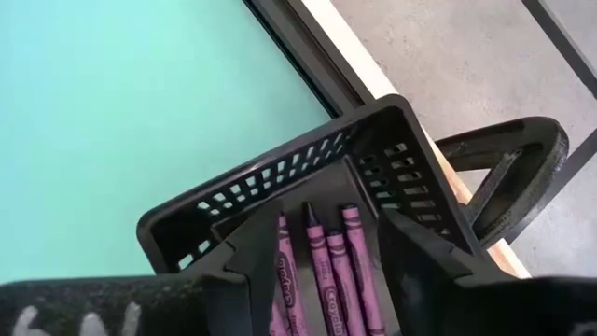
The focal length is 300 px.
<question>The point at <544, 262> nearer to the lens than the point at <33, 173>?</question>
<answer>No.</answer>
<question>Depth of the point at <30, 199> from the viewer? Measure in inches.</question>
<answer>5.8 inches.</answer>
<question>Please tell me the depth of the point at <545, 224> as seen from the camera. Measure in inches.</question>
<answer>43.8 inches.</answer>
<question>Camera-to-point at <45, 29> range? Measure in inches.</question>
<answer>6.2 inches.</answer>
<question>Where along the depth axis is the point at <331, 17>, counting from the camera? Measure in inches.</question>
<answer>6.8 inches.</answer>
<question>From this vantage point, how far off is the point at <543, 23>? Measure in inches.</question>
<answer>49.0 inches.</answer>
